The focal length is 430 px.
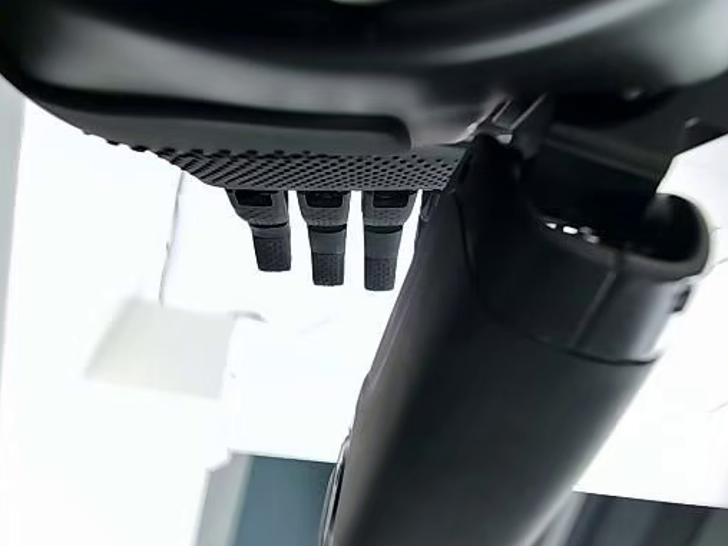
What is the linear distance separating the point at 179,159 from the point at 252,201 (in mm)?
47

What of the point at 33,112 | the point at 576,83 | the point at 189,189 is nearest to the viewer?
the point at 576,83

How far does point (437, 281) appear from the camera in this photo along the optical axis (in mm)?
68

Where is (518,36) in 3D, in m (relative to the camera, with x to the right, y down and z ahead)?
(0.016, -0.025, 0.047)

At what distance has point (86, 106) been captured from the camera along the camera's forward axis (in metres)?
0.060

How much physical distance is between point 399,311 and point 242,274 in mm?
737

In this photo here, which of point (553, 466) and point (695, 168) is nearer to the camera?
point (553, 466)

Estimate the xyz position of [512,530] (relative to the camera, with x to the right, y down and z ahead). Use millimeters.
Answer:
(27, 47, 80)

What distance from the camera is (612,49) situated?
47mm

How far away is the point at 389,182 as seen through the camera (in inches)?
3.95

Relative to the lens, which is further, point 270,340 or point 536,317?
point 270,340

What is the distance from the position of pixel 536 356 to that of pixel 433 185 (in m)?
0.052

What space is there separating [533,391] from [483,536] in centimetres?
3.5

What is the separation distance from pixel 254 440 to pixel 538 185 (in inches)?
37.82

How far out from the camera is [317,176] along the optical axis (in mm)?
95

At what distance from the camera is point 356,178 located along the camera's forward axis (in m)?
0.098

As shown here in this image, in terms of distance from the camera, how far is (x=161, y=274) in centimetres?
67.0

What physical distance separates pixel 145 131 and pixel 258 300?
0.760 metres

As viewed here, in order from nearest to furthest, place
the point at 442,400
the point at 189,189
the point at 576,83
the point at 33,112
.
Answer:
1. the point at 576,83
2. the point at 442,400
3. the point at 33,112
4. the point at 189,189

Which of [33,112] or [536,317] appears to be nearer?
[536,317]

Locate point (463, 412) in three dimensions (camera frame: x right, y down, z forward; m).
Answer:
(0.016, 0.023, 0.071)

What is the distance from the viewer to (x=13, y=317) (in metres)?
0.278

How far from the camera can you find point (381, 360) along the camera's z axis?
0.083 meters
